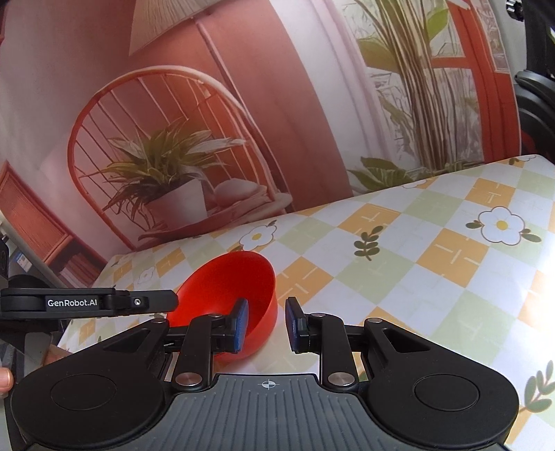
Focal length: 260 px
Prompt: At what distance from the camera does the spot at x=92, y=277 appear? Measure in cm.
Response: 67.4 cm.

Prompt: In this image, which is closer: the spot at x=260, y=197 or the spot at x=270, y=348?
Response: The spot at x=270, y=348.

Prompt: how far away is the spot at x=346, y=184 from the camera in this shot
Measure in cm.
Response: 46.0 cm.

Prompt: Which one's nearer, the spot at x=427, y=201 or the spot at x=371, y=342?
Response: The spot at x=371, y=342.

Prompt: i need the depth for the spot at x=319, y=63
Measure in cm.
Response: 32.4 cm.

